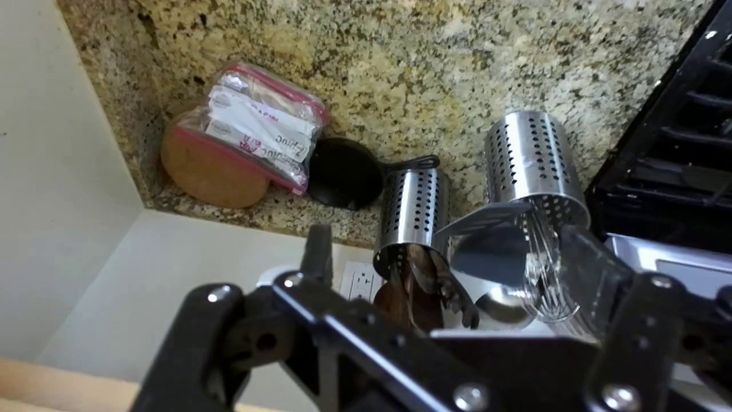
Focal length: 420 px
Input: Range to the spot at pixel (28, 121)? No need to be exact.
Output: 50 centimeters.
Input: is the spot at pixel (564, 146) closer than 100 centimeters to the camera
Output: Yes.
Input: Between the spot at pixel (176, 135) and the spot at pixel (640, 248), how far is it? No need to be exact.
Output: 72 centimeters.
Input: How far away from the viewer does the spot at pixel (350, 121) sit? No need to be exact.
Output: 68 centimeters.
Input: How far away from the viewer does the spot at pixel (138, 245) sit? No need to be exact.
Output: 73 centimeters.
